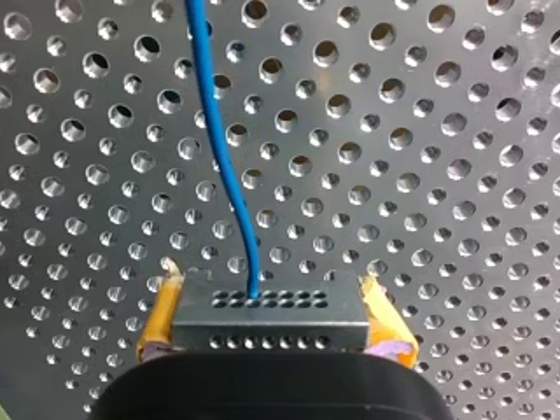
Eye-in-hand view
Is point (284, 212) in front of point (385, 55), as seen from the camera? No
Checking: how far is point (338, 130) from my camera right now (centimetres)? About 20.6 centimeters
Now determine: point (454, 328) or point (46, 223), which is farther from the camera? Point (454, 328)
